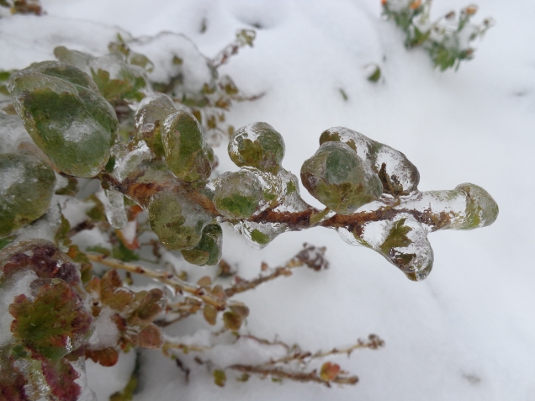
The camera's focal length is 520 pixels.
How wide is the green leaf located at (51,320) where the fingers would close on it?
=> That'd be about 0.8 inches.
The small green bud located at (378,160) — how long is it?
=> That's around 1.0 inches.
Check the length of the frozen bud located at (65,116).
=> It comes to about 1.1 inches.
How far apart are the small green bud located at (378,160) and the green leaf located at (51,320) in real space, point to point?
=> Best guess: 3.5 inches.
